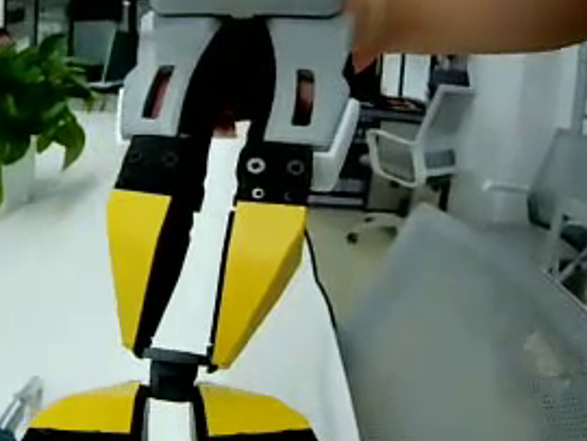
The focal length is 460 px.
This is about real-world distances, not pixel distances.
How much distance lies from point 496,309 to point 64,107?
0.668m

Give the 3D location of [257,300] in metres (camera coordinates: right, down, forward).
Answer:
(-0.009, 0.022, 0.125)

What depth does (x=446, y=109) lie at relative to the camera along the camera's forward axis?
2303 mm

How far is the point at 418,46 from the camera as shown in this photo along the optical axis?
0.264 metres

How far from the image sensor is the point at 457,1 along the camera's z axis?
0.252 metres

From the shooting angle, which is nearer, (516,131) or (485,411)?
(485,411)

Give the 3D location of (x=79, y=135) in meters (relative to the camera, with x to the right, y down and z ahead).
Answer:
(-0.368, -0.148, 0.727)

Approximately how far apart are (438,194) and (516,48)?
2.529 meters

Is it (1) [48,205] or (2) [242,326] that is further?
(1) [48,205]

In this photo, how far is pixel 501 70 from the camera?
216.9 cm

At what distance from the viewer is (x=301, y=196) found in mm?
137

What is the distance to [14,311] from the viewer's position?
41.8cm

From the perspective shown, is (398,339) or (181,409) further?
(398,339)

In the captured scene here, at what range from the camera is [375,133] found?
245.6 cm

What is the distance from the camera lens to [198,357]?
0.125 metres

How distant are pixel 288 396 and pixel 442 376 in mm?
135

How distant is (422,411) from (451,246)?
14.7 centimetres

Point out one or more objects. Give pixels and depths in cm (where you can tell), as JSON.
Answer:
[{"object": "stopper", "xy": [170, 372], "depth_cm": 12.1}, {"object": "mesh chair", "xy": [516, 398]}]
